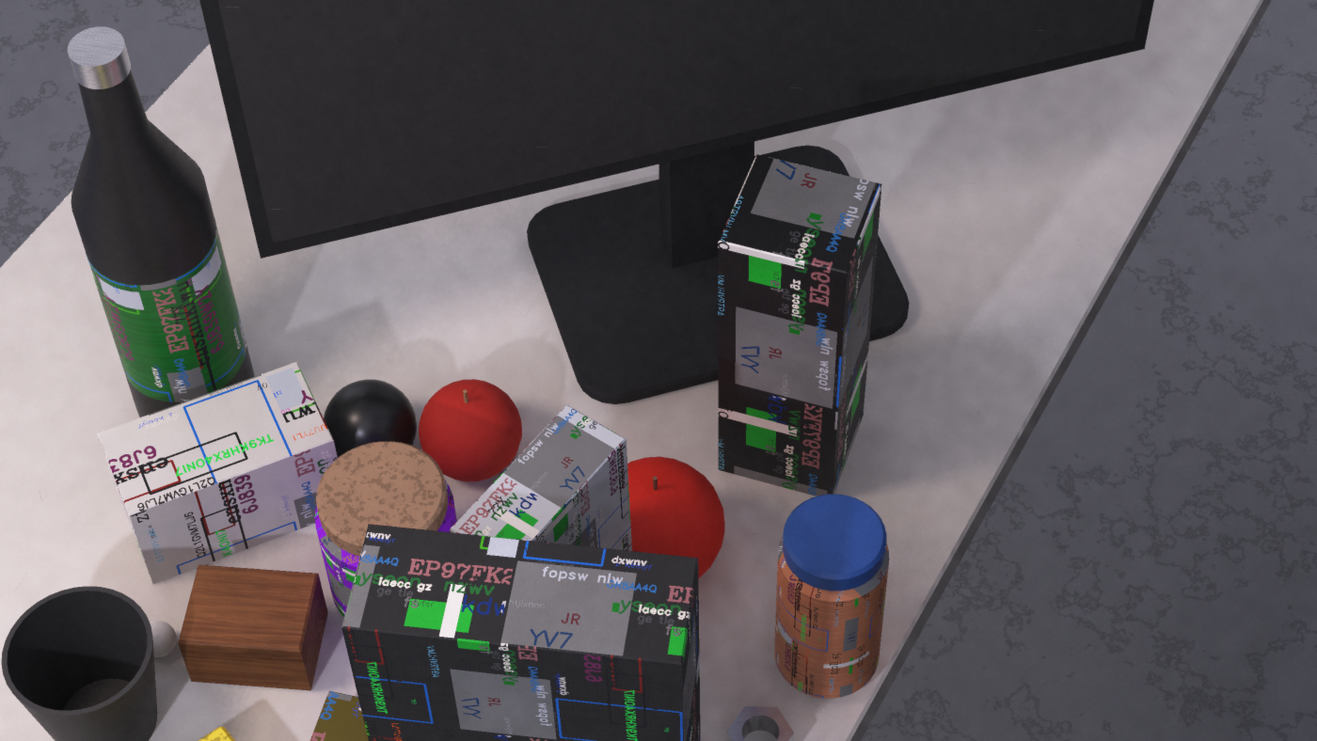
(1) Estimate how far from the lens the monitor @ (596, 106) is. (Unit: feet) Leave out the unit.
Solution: 4.5
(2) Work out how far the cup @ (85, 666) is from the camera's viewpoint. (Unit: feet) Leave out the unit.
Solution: 4.4
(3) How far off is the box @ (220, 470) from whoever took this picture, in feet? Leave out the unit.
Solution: 4.4
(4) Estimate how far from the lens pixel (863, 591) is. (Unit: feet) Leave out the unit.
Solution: 4.1
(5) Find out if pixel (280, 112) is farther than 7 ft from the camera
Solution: No
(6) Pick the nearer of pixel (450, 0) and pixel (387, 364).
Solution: pixel (450, 0)
